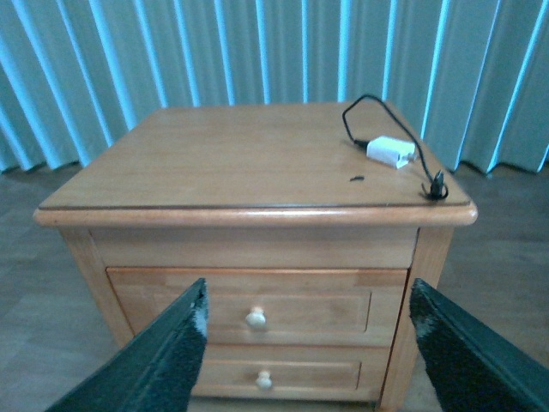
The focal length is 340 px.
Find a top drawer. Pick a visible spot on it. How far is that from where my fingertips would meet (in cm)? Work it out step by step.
Where the fingertips would meet: at (301, 287), depth ≈ 10.0 cm
Top drawer: at (327, 246), depth ≈ 38.5 cm
Ahead = object depth - fingertip depth = 38.5 - 10.0 = 28.5 cm
Right of the fingertips ≈ 5.1 cm
Down from the fingertips ≈ 1.9 cm
Straight-line distance = √(ahead² + right² + down²) = √(28.5² + 5.1² + 1.9²) = 29.0 cm
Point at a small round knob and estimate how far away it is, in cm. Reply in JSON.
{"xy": [263, 382], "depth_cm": 52.3}
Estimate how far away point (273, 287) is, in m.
0.424
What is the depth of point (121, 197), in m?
0.388
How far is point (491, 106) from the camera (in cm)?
124.7
